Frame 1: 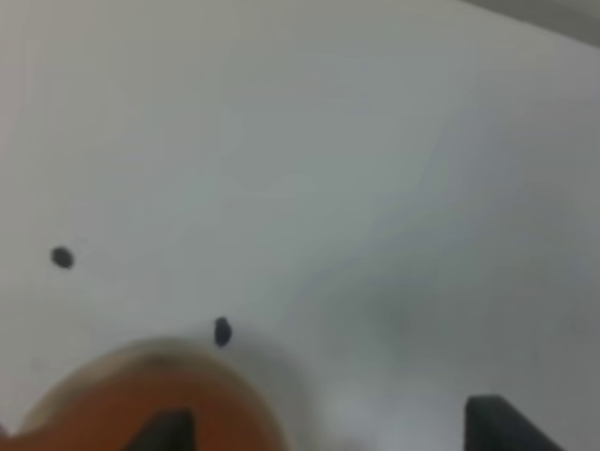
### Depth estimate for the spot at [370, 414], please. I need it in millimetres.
303 millimetres

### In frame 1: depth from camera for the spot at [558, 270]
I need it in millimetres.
343 millimetres

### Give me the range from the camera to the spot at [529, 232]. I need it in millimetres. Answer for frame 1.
348 millimetres

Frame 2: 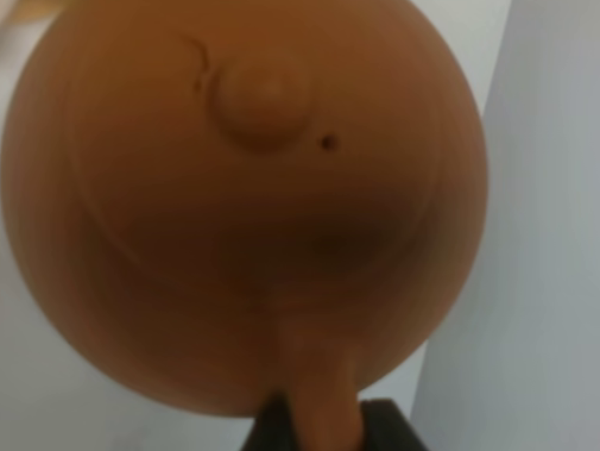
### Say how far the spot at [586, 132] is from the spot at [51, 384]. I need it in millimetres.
290 millimetres

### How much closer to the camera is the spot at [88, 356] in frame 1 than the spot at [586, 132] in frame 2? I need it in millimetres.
80 millimetres

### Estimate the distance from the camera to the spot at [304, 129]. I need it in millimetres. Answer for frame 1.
352 millimetres

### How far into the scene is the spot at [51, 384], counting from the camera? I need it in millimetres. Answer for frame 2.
218 millimetres

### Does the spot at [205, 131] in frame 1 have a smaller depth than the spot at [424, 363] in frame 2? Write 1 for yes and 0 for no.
1

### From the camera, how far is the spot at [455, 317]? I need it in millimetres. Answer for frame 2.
416 millimetres

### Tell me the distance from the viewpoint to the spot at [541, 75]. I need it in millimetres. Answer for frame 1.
386 millimetres

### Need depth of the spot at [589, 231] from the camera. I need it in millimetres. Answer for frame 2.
374 millimetres

